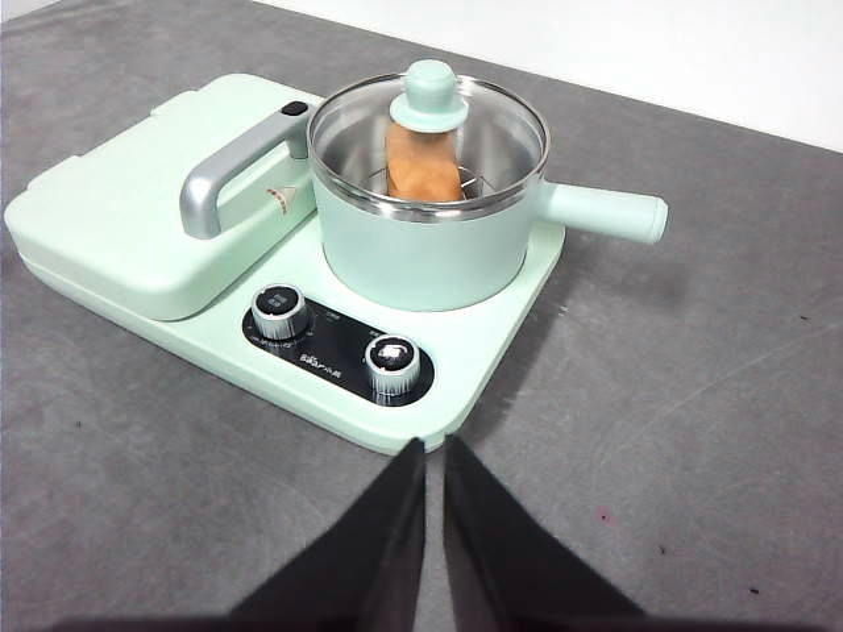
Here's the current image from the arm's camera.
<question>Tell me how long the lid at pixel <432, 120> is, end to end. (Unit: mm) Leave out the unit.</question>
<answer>156</answer>
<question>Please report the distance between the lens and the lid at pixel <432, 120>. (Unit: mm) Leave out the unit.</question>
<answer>366</answer>
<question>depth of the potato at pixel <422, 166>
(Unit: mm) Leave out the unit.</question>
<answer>382</answer>
